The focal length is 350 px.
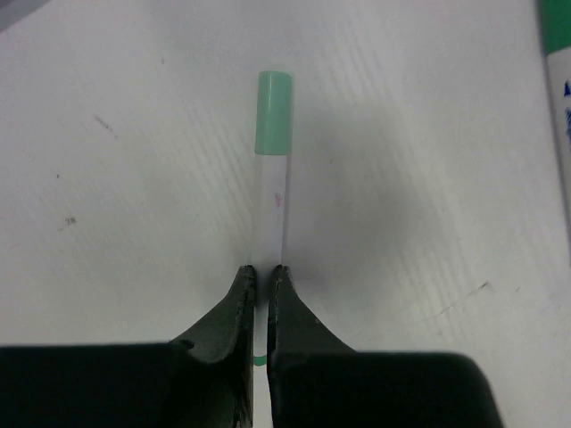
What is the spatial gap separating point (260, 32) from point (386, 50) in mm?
49

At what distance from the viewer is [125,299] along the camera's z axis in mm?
167

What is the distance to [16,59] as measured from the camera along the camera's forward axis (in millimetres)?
148

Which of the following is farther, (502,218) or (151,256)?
(151,256)

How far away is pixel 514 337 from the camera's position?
147 millimetres

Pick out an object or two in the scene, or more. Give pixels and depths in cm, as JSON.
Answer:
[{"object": "thin white pen", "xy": [277, 205], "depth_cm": 14.3}, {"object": "pale green pen cap", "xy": [274, 113], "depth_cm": 13.6}]

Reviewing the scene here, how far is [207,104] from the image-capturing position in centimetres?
14.2

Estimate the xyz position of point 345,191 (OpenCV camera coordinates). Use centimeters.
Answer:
(2.2, -1.0, 14.3)

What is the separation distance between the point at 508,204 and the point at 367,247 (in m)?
0.06

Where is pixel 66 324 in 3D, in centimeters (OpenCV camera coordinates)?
(-11.5, 5.5, 17.5)

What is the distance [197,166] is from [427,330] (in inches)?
4.83

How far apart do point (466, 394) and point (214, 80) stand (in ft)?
0.45

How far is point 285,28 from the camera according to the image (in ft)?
0.43

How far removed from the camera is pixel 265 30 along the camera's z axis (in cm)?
13.3

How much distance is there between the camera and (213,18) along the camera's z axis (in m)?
0.14

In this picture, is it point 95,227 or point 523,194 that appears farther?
point 95,227

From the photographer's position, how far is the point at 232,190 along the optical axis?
14.9cm

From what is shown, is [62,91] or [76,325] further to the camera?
[76,325]
